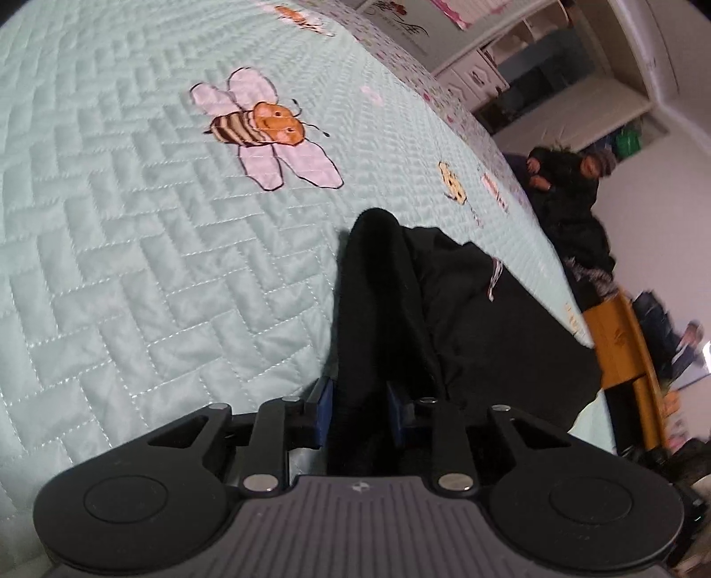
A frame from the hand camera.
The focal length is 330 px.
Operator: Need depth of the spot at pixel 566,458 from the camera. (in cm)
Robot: About 6.3 cm from the camera.
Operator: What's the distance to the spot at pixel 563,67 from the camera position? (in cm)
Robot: Looks like 251.9 cm.
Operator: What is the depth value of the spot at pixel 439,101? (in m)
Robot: It's roughly 0.958 m from the lens.
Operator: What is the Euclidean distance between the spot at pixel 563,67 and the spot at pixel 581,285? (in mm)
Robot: They're about 2980 mm apart.
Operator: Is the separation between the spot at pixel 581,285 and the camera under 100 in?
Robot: yep
